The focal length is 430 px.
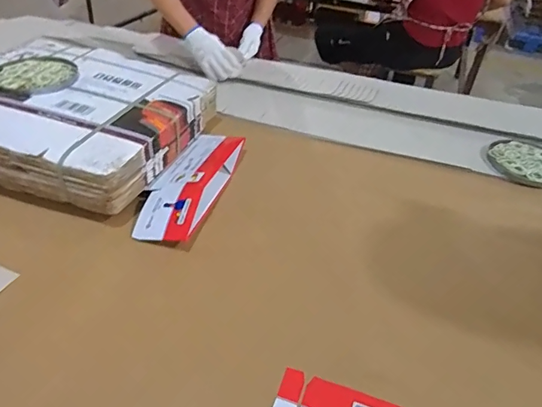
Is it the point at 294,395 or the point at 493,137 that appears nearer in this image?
the point at 294,395

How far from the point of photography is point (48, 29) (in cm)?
159.6

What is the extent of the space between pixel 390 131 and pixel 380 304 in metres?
0.508

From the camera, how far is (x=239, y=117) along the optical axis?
1107 millimetres

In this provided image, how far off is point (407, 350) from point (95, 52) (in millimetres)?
977

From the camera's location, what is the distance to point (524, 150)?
1019 mm

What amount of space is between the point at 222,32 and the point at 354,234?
915 millimetres

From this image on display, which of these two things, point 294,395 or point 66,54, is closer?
point 294,395

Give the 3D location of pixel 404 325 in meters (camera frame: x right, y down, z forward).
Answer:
(0.214, 0.196, 0.688)

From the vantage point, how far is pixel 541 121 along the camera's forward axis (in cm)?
125.2

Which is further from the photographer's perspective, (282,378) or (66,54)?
(66,54)

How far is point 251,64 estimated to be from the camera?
1.353 meters

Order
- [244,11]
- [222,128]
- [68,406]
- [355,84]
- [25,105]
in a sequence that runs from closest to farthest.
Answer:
[68,406] < [25,105] < [222,128] < [355,84] < [244,11]

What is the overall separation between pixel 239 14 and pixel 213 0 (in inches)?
3.84

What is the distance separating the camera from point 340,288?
2.536 ft

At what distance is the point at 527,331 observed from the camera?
612 millimetres

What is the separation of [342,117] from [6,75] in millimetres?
783

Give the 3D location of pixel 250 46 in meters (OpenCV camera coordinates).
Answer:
(-0.066, -0.497, 1.364)

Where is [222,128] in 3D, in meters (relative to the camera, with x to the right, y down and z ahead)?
(-0.120, -0.185, 1.055)

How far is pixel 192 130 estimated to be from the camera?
975 millimetres

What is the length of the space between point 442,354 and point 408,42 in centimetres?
162.7

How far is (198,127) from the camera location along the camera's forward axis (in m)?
0.995

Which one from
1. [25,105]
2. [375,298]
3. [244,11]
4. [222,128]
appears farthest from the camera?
[244,11]
